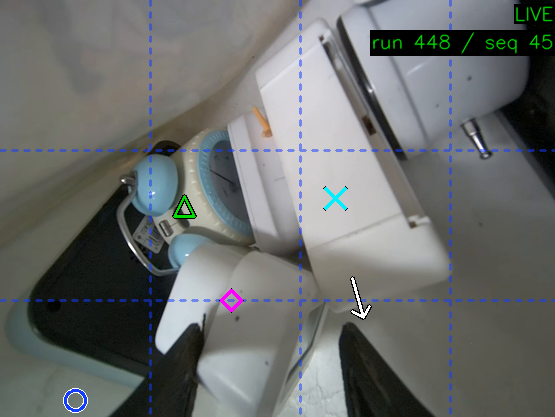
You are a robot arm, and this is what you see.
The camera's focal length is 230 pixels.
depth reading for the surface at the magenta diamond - 8.8 centimeters
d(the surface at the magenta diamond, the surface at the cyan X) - 5.5 centimeters
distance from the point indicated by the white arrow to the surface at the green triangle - 12.8 centimeters
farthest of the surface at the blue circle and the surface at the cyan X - the surface at the blue circle
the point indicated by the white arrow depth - 15.0 centimeters
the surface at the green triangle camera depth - 13.9 centimeters
